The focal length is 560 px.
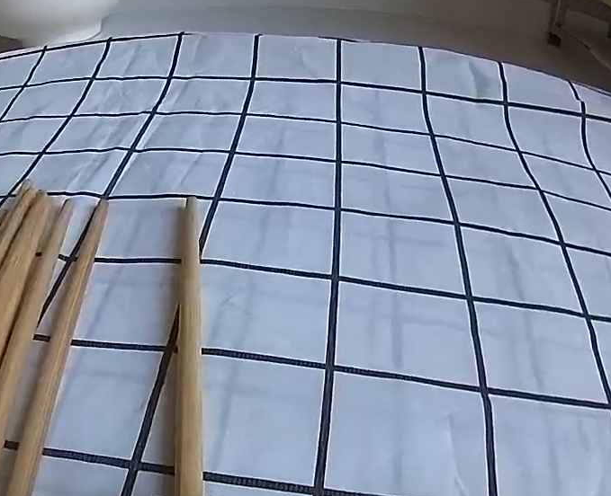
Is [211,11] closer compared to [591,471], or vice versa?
[591,471]

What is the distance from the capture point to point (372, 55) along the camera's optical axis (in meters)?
0.303

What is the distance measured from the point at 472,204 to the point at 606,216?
72 mm

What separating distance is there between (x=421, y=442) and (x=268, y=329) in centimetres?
5.6

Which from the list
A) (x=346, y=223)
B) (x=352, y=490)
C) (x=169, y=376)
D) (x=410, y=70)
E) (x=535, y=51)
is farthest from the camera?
(x=535, y=51)

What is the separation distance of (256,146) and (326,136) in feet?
0.114

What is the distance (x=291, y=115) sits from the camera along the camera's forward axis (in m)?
0.275

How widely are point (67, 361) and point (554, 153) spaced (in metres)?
0.256

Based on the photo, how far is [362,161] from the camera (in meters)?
0.245

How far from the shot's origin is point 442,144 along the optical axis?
0.871 feet

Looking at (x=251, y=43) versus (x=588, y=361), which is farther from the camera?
(x=251, y=43)

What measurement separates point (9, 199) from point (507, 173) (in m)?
0.223

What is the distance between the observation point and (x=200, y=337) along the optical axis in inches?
6.20

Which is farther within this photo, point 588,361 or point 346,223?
point 346,223

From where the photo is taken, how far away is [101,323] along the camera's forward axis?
0.530ft

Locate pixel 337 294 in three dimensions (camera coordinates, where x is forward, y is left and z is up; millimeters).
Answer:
(178, -10, -15)

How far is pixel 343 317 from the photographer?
0.558 feet

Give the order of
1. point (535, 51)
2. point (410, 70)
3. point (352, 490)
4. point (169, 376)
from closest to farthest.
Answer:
1. point (352, 490)
2. point (169, 376)
3. point (410, 70)
4. point (535, 51)

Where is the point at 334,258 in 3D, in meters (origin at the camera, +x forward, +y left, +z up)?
(0.192, -0.010, -0.003)

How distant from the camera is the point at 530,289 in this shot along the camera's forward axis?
0.188m

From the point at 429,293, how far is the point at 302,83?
6.35 inches

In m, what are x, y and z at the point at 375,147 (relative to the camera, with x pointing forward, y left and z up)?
(0.256, -0.034, 0.047)

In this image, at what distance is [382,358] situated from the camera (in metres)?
0.159
